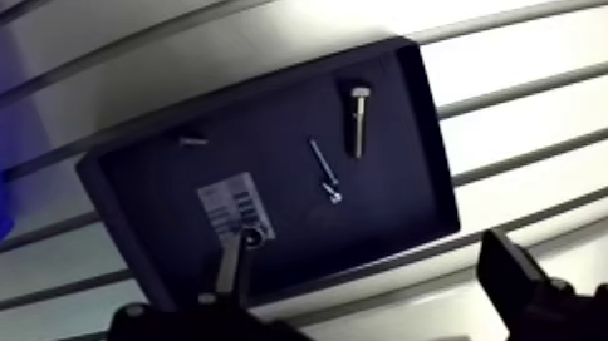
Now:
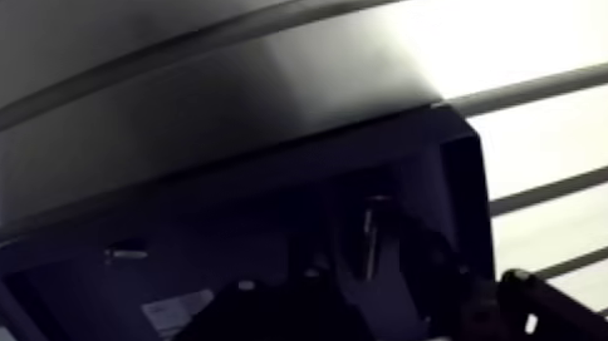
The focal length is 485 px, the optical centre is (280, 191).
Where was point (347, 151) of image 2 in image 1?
[337, 62]
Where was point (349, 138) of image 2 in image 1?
[339, 58]
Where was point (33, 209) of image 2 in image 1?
[121, 119]
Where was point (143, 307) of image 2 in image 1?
[198, 191]
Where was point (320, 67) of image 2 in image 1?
[319, 15]
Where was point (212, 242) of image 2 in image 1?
[251, 133]
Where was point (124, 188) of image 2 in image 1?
[191, 99]
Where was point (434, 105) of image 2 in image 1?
[391, 38]
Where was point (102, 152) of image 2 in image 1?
[178, 73]
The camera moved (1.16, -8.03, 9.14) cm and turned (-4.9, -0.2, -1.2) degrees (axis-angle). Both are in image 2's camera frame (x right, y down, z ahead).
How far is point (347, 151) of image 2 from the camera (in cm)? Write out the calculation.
Match in image 1: (337, 62)
Lens distortion: small
Without the rotation = (337, 62) rotated by (4.9, 0.2, 1.2) degrees = (343, 18)
Disparity in y = 18 − 151 = -133 px
Pixels from centre = 18 − 191 = -173 px
Depth = (focal length × move down − pixels from centre × move ahead) / disparity = (485 × (-8.03) − (-173) × 9.14) / (-133) = (-3894.55 − (-1581.22)) / (-133) = -2313.33 / (-133) = 17.4 cm
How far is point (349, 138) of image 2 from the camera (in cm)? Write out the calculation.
Match in image 1: (339, 58)
Lens distortion: small
Without the rotation = (339, 58) rotated by (4.9, 0.2, 1.2) degrees = (346, 13)
Disparity in y = 13 − 138 = -125 px
Pixels from centre = 13 − 191 = -178 px
Depth = (focal length × move down − pixels from centre × move ahead) / disparity = (485 × (-8.03) − (-178) × 9.14) / (-125) = (-3894.55 − (-1626.92)) / (-125) = -2267.63 / (-125) = 18.1 cm
